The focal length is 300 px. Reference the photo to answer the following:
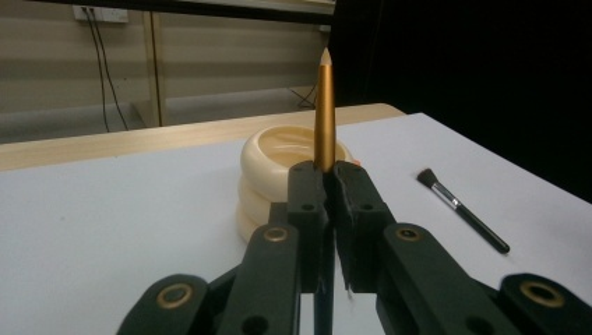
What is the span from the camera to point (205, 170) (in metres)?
0.369

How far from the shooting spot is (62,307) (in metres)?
0.213

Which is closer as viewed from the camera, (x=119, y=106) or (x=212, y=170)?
(x=212, y=170)

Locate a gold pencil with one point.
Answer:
[324, 110]

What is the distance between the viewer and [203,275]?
0.831ft

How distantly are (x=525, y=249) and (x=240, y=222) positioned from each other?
1.097 ft

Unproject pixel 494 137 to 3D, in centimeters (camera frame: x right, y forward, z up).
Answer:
(68.9, 104.5, 10.5)

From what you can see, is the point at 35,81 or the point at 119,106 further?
the point at 119,106

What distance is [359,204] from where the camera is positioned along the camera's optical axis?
7.8 centimetres

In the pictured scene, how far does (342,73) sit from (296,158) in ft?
4.217

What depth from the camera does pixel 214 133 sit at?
48.3 cm

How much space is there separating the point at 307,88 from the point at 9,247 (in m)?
2.019

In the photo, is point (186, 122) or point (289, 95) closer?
point (186, 122)

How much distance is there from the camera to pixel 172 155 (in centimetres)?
38.3

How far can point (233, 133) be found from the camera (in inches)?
19.43

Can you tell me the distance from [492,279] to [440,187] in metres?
0.139

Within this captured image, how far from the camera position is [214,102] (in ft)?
5.698

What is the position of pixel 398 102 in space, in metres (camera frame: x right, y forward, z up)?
(0.472, 1.396, 0.301)
